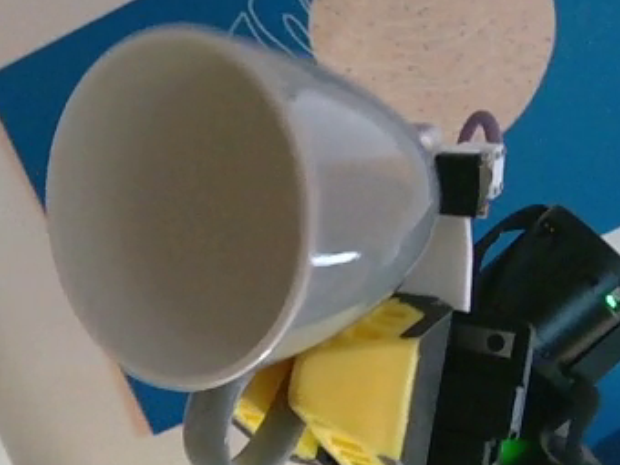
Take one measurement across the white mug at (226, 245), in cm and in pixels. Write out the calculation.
Actual span ≈ 8.6 cm
Edges: (56, 133), (347, 325)
Span in the image = sqrt((347 - 56)^2 + (325 - 133)^2) = 349 px
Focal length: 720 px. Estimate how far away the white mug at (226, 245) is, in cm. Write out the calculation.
Distance = focal length * actual span / span in the image = 720 * 8.6 / 349 = 17.7 cm
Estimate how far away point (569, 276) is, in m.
0.301
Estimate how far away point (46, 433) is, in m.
0.774
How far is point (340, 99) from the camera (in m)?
0.168
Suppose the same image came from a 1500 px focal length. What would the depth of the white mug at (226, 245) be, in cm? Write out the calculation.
Distance = focal length * actual span / span in the image = 1500 * 8.6 / 349 = 37.0 cm
